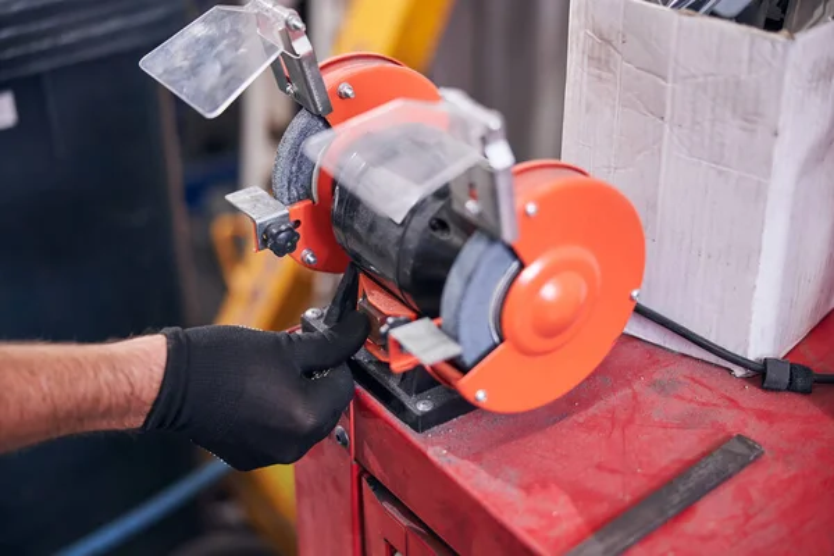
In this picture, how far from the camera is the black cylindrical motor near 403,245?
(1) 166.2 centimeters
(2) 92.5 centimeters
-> 2
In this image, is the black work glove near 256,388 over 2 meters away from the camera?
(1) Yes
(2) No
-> 2
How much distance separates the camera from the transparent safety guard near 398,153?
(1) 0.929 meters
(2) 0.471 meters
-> 1
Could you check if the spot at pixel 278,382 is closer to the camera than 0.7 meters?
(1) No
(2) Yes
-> 1
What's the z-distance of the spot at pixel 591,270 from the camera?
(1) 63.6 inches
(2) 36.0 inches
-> 2
